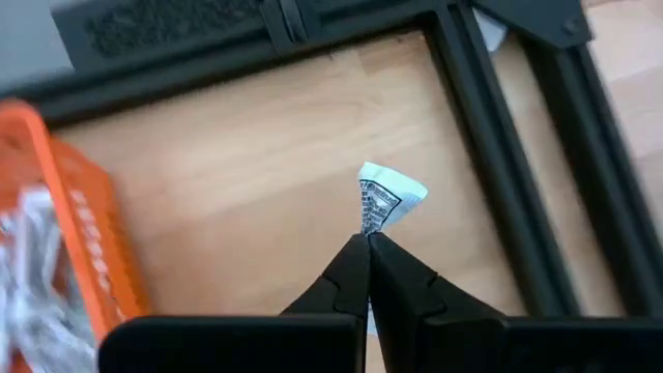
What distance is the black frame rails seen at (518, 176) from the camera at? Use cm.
16.7
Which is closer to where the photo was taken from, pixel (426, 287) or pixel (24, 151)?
pixel (426, 287)
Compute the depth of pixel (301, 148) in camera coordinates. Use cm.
17.6
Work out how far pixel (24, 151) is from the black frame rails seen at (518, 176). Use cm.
22.5
